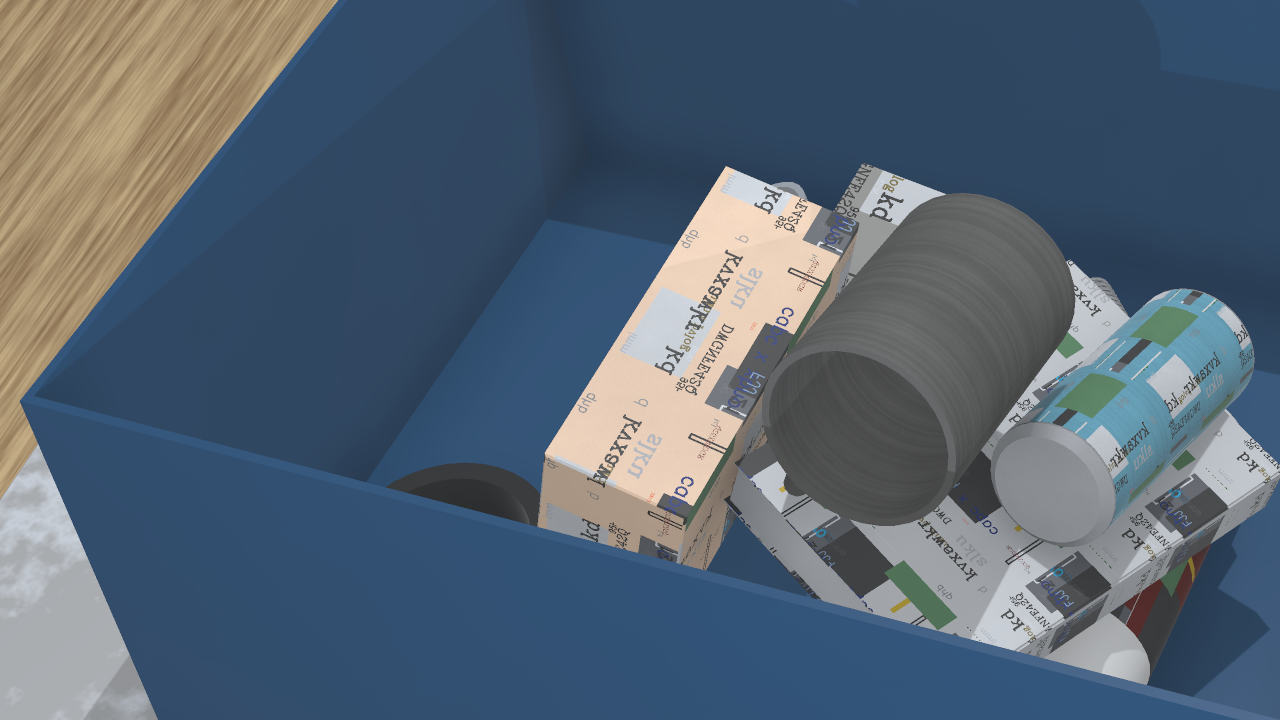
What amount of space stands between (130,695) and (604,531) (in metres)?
0.280

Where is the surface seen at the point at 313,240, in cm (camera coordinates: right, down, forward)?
(-14.1, -5.2, 136.6)

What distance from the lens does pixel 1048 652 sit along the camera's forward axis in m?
1.226

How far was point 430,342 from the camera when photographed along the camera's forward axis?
58.24 inches

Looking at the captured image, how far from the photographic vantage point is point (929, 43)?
1425 mm

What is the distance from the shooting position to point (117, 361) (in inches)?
49.30

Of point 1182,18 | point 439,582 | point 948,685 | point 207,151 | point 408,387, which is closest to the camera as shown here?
point 948,685

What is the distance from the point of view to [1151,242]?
4.762 feet

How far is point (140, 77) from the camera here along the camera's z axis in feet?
8.971

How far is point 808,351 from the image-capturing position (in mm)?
1132

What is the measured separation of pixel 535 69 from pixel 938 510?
0.387 m

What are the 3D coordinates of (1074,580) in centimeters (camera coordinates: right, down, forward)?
(16.7, 8.5, 121.8)

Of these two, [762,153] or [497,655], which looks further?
[762,153]

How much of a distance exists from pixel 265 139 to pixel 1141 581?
402 mm

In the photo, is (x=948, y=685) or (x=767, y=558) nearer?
(x=948, y=685)

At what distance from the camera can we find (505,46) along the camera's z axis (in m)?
1.485

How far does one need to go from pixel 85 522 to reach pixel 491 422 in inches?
10.45
